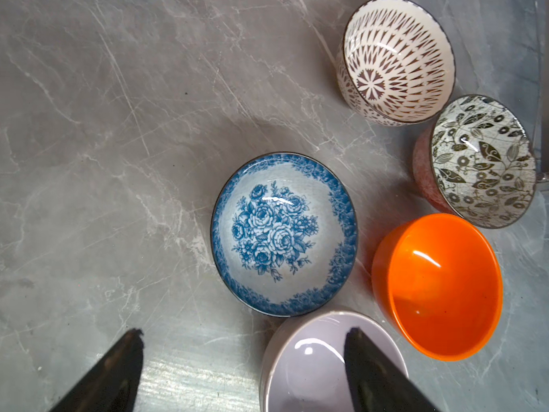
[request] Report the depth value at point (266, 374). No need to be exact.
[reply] approx. 20 cm
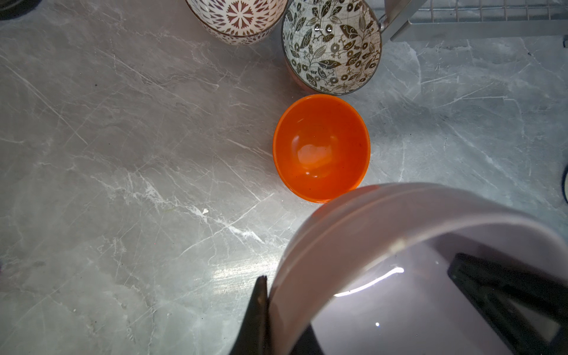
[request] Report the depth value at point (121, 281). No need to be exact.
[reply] approx. 24 cm
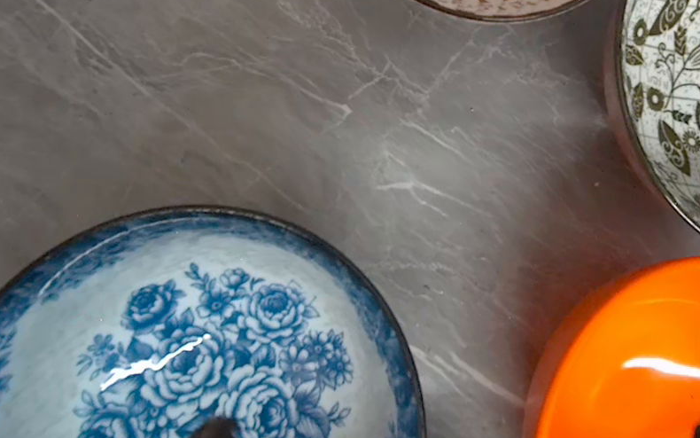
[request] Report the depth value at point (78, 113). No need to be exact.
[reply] approx. 22 cm
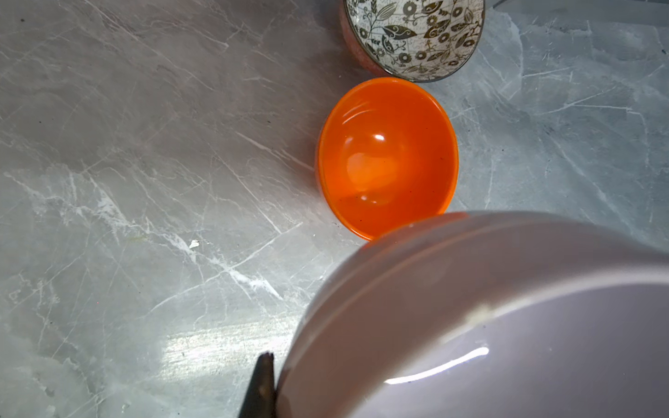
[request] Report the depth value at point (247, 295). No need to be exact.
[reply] approx. 25 cm
